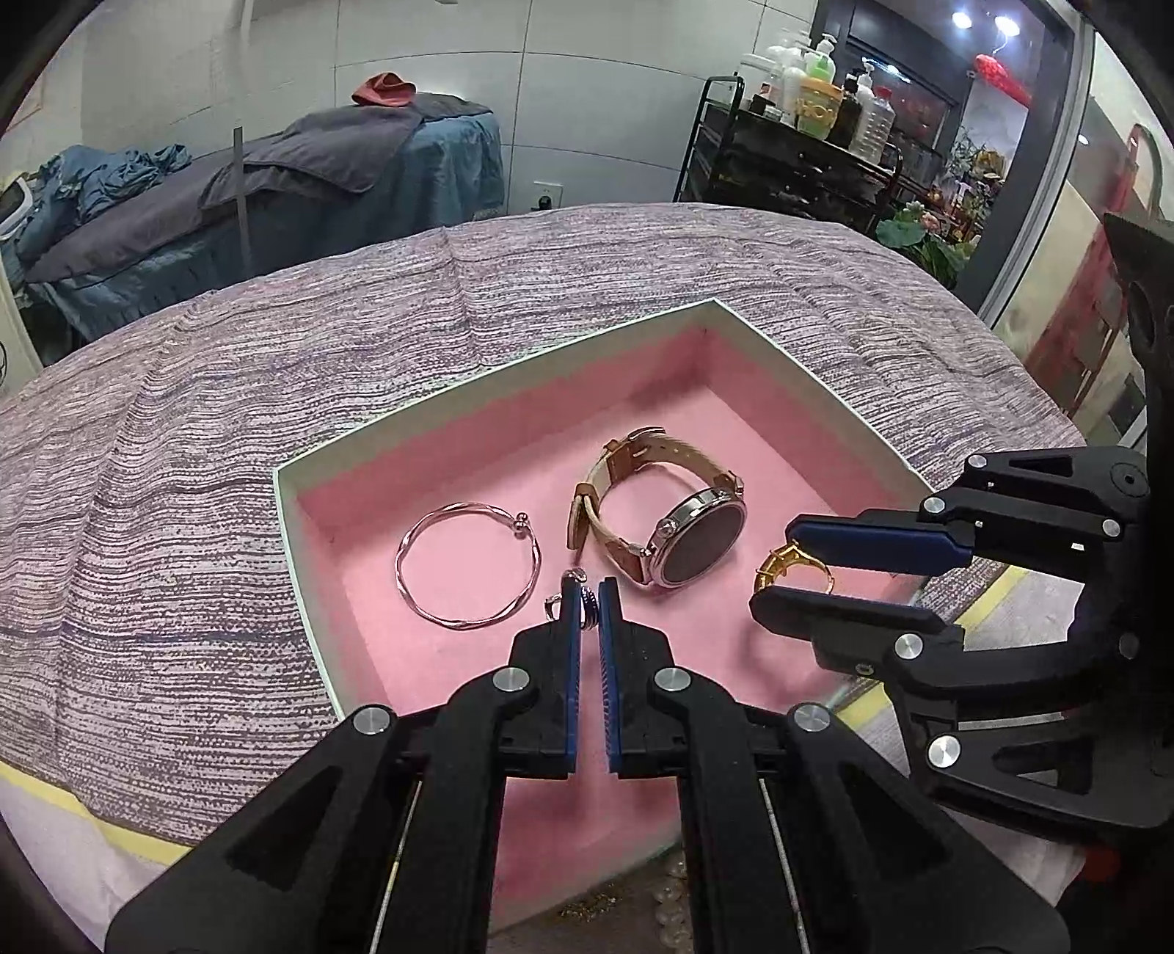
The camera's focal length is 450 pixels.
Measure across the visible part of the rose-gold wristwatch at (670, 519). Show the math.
Physical size ≈ 5.9 cm
Edge pixels: (589, 473), (726, 552)
Size in pixels = √((726 − 589)² + (552 − 473)²) = 158 px
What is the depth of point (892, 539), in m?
0.106
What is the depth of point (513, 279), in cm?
27.3
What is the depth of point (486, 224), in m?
0.335
